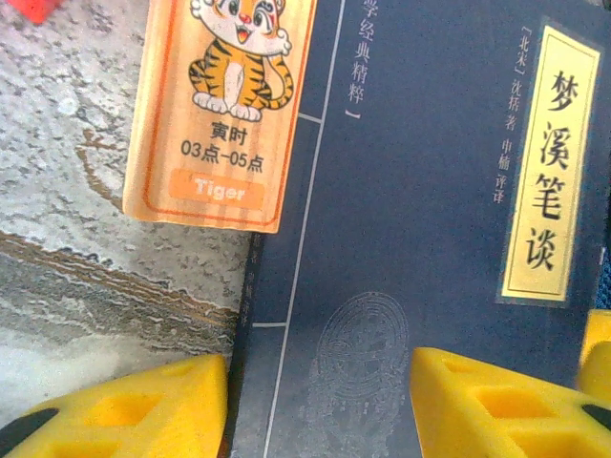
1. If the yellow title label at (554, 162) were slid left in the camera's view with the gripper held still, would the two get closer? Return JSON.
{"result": "yes"}
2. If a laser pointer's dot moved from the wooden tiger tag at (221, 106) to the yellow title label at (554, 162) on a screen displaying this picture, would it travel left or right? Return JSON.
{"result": "right"}
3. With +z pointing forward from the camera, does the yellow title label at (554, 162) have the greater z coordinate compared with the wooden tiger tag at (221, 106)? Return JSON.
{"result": "yes"}
